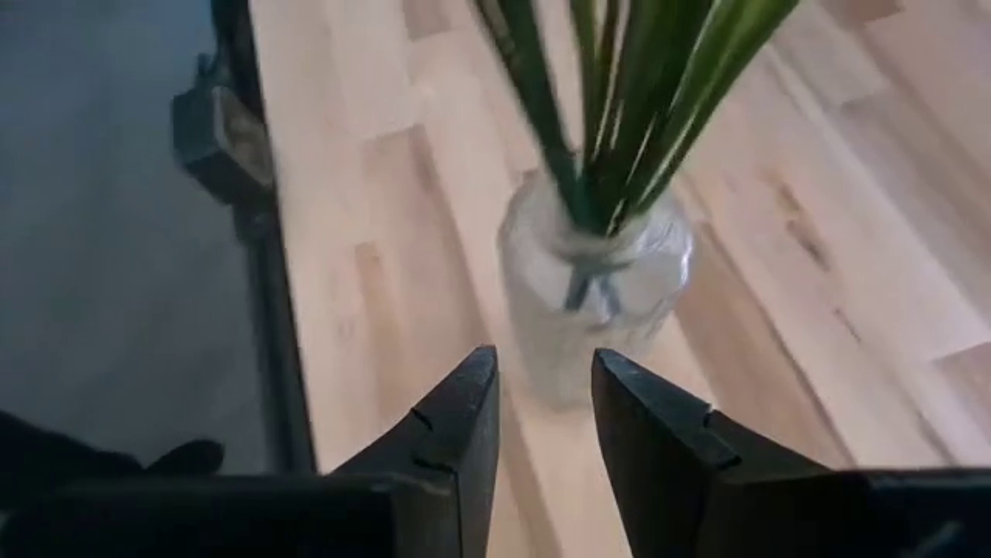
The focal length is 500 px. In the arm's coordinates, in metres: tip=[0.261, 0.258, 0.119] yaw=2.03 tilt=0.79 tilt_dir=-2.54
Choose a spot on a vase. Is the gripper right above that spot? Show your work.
Vase: at (596, 287)
Going straight down, the gripper lands at: (568, 435)
Gap right in the image ≈ 0.011 m
Gap up in the image ≈ 0.024 m
Image right, in the arm's axes = (cos(yaw), sin(yaw)) = (cos(2.03), sin(2.03)) = (-0.443, 0.896)
Image up, in the arm's axes = (-sin(yaw), cos(yaw)) = (-0.896, -0.443)
Move = gap right · image right + gap up · image up = 0.011 · (-0.443, 0.896) + 0.024 · (-0.896, -0.443) = (-0.026, -0.001) m
New position = tip + move = (0.261, 0.258) + (-0.026, -0.001) = (0.235, 0.257) m
Distance to move = √((-0.026)² + (-0.001)²) = 0.026 m
Lined up (within 0.02 m)? 0.026 ≥ 0.02, so no
